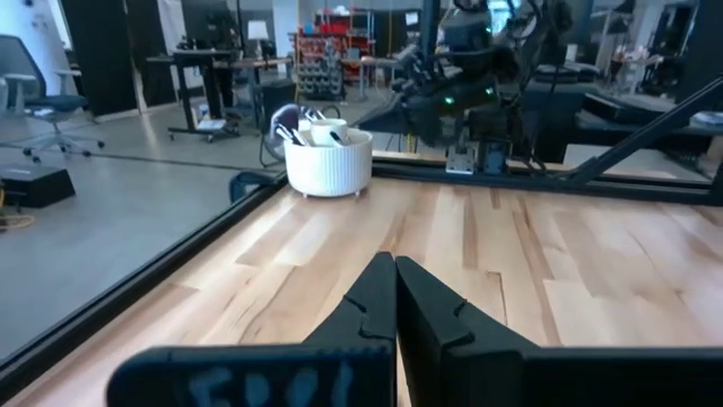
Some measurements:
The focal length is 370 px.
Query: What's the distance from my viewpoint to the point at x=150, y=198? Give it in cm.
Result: Around 272.4 cm
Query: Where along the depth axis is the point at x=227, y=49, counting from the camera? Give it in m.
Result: Around 3.877 m
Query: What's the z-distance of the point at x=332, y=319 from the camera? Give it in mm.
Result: Around 67 mm
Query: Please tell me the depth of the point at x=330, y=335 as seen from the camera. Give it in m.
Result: Around 0.062 m
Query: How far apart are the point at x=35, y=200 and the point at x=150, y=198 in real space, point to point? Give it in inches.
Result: Around 28.3 in
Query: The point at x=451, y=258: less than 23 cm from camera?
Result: Nope
